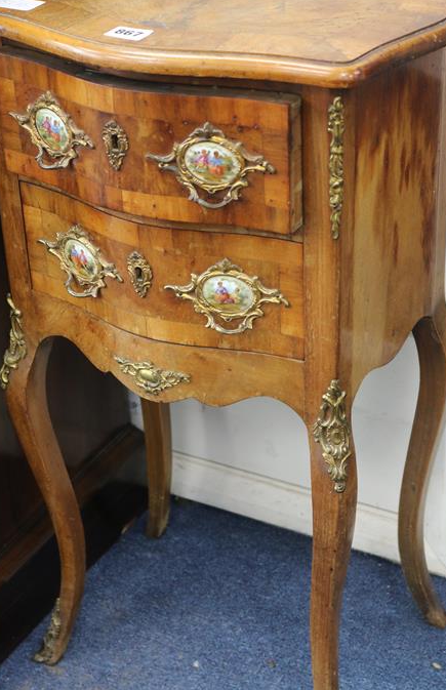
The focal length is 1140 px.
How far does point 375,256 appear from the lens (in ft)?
4.19

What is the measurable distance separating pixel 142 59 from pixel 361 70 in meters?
0.22

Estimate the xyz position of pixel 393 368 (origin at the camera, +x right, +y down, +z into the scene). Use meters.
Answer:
(0.26, 0.04, 1.72)

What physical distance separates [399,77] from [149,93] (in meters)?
0.27

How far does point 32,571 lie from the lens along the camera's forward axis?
177 cm

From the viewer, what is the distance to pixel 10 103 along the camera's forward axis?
1.30 meters

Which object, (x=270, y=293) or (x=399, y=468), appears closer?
(x=270, y=293)

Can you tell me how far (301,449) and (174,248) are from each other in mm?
714

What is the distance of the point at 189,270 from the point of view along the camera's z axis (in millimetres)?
1262

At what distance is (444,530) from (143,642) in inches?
19.8

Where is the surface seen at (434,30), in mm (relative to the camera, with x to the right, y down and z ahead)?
(217, -323, 1171)

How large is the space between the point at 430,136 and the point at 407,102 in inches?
3.7

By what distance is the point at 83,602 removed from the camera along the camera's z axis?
5.98ft

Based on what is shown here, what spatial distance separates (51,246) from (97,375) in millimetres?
528

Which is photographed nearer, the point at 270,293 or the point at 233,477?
the point at 270,293

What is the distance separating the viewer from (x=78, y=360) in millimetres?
1822

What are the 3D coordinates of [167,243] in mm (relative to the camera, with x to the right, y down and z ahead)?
(-61, -112, 1254)

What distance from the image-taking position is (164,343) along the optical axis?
52.2 inches

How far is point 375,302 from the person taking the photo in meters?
1.31

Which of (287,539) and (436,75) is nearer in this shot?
(436,75)

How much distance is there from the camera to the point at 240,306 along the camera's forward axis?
1.26m
